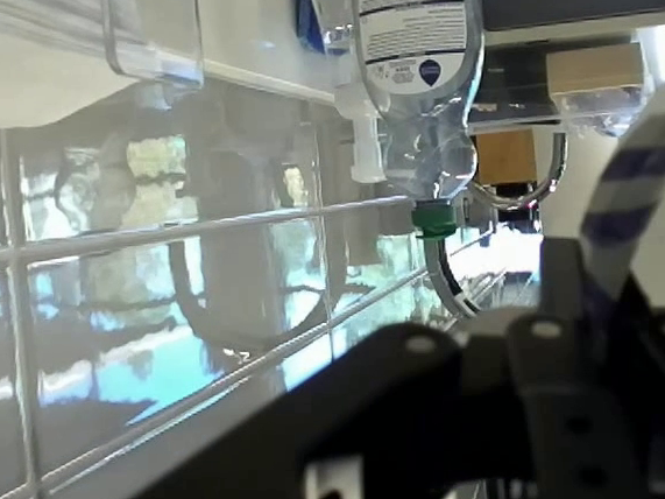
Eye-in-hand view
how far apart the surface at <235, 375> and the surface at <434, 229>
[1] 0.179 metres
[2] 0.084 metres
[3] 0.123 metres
[1]
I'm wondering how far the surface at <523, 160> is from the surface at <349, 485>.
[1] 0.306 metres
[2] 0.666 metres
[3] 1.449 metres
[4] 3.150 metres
[3]
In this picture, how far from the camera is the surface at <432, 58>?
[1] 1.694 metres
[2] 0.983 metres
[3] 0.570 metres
[3]
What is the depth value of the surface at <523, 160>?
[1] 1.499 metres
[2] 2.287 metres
[1]
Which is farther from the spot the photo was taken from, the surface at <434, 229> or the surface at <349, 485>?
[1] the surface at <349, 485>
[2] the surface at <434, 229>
[2]
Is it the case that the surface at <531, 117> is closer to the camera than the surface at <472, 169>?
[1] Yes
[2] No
[2]
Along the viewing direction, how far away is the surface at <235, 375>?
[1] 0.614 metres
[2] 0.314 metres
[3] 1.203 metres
[1]
